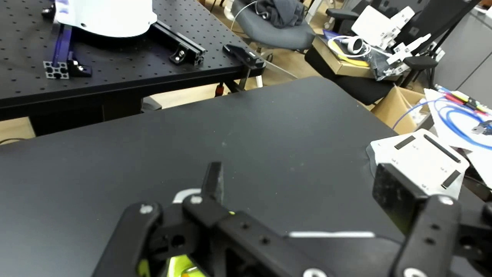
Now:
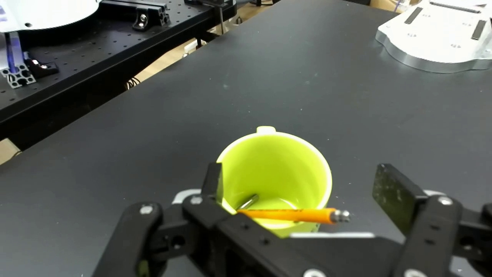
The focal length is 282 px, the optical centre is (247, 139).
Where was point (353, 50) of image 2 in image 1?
[343, 153]
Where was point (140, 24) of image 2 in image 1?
[177, 58]
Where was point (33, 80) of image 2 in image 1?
[66, 77]
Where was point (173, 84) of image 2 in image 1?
[181, 123]
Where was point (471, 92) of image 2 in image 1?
hidden
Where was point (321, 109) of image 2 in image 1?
[293, 200]
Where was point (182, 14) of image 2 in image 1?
[215, 61]
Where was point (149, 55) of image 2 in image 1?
[173, 87]
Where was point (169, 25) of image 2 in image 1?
[200, 68]
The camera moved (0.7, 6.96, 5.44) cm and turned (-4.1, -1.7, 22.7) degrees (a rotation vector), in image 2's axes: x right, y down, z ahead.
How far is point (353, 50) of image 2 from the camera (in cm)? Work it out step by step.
Same point in image 1: (343, 153)
Lens distortion: small
With the camera's turn undone = (343, 153) rotated by (4.1, 1.7, -22.7) degrees = (347, 93)
Parallax in y = 93 - 50 = 43 px
Pixels from centre = 93 - 139 = -46 px
Depth = (focal length * move down - pixels from centre * move ahead) / parallax = (282 * 6.96 - (-46) * 5.44) / 43 = (1962.72 - (-250.24)) / 43 = 2212.96 / 43 = 51.5 cm
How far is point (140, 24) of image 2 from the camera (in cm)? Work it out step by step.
Same point in image 1: (177, 58)
Lens distortion: small
With the camera's turn undone = (177, 58) rotated by (4.1, 1.7, -22.7) degrees = (154, 69)
Parallax in y = 69 - 24 = 45 px
Pixels from centre = 69 - 139 = -70 px
Depth = (focal length * move down - pixels from centre * move ahead) / parallax = (282 * 6.96 - (-70) * 5.44) / 45 = (1962.72 - (-380.8)) / 45 = 2343.52 / 45 = 52.1 cm
